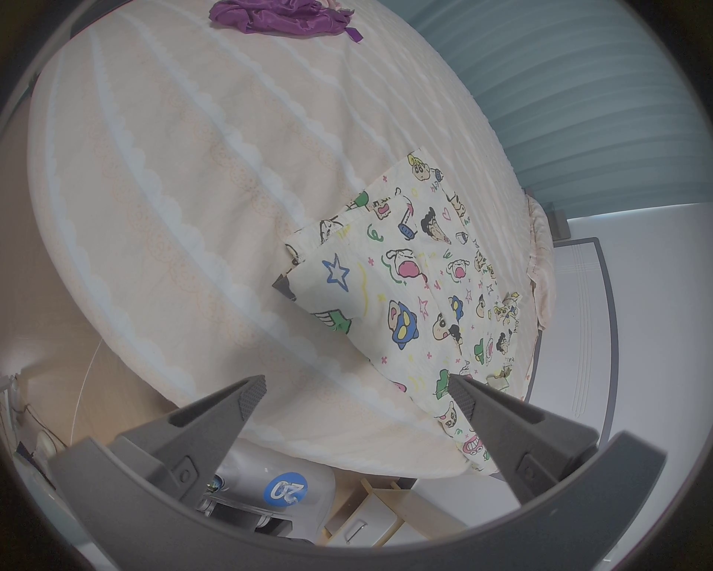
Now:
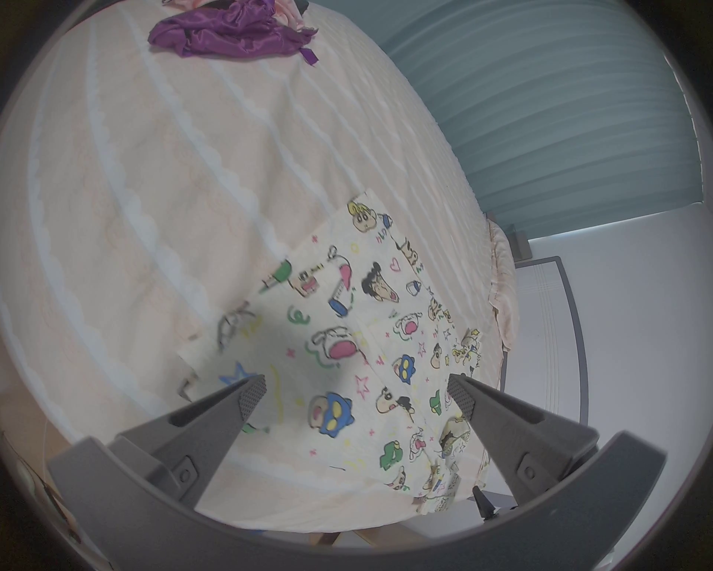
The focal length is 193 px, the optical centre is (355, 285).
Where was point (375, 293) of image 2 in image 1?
[432, 234]
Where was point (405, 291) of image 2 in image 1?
[455, 238]
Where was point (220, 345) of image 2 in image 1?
[321, 238]
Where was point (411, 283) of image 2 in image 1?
[460, 234]
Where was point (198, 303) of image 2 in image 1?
[297, 213]
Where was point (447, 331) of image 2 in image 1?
[490, 287]
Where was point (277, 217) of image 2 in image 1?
[354, 158]
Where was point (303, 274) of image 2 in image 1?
[376, 203]
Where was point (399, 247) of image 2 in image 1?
[449, 199]
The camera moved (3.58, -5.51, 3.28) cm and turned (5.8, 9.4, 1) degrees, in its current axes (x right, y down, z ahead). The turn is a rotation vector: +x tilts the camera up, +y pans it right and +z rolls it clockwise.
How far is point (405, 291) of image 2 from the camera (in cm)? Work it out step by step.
Match in image 1: (455, 238)
Lens distortion: too large to triangulate
Depth by eye ≈ 27.5 cm
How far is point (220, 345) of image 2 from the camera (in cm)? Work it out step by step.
Match in image 1: (321, 238)
Lens distortion: too large to triangulate
Depth by eye ≈ 10.4 cm
